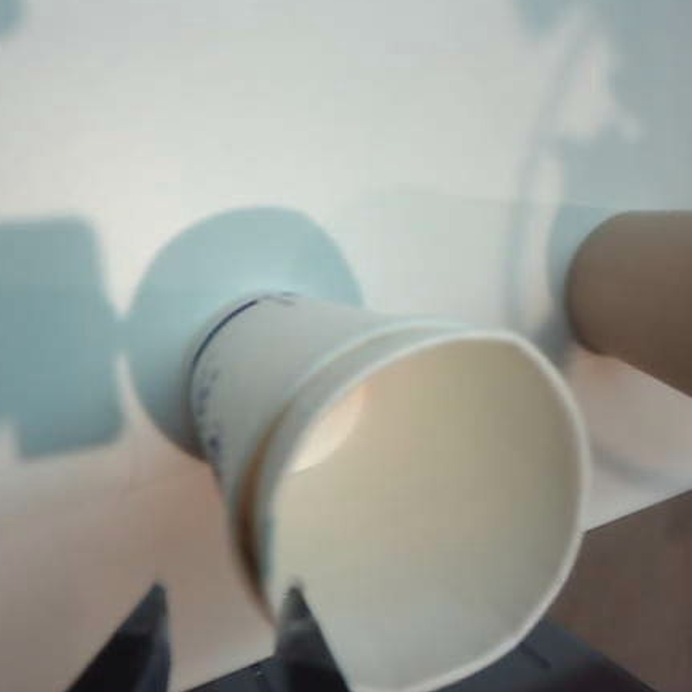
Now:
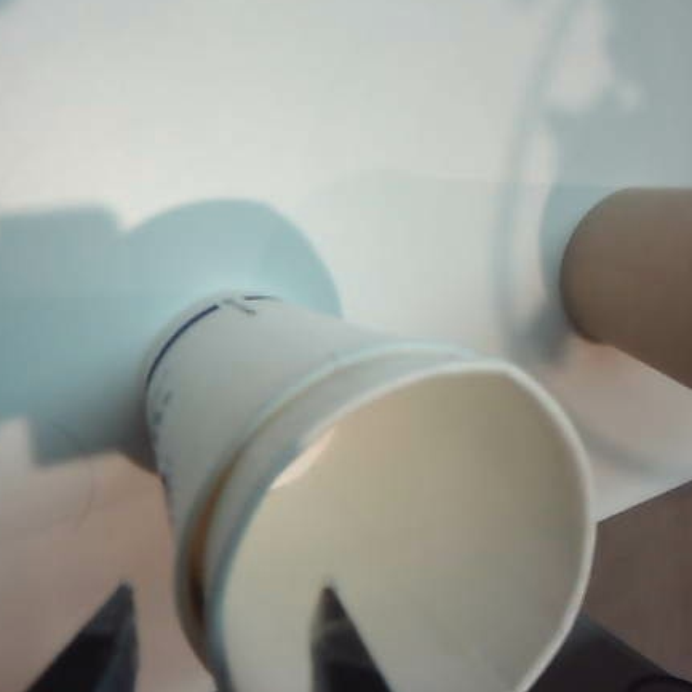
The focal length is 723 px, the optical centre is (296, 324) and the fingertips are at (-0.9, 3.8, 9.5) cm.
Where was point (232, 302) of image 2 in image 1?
[270, 297]
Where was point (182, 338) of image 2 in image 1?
[225, 328]
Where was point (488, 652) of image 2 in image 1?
[489, 604]
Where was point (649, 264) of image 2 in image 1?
[645, 277]
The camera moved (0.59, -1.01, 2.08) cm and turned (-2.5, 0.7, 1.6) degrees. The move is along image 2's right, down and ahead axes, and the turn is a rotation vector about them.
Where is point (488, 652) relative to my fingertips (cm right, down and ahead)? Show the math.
Match in image 1: (489, 604)
Lens distortion: small
With the camera's turn undone = (489, 604) rotated by (2.5, -0.7, -1.6) degrees = (484, 562)
Disparity in y = 562 - 652 = -90 px
Pixels from centre = 562 - 324 = 238 px
Depth = (focal length × move down - pixels from centre × move ahead) / disparity = (723 × (-1.01) - 238 × 2.08) / (-90) = (-730.23 - 495.04) / (-90) = -1225.27 / (-90) = 13.6 cm
Right of the camera = (x - centre x) × depth / focal length = (488 - 296) × 13.6 / 723 = 3.6 cm
Down from the camera = (y - centre y) × depth / focal length = (652 - 324) × 13.6 / 723 = 6.2 cm
Offset = (right, down, depth) - fingertips = (3.6, 6.2, 13.6) - (-0.9, 3.8, 9.5) = (4.5, 2.4, 4.1) cm
Between the fingers? no
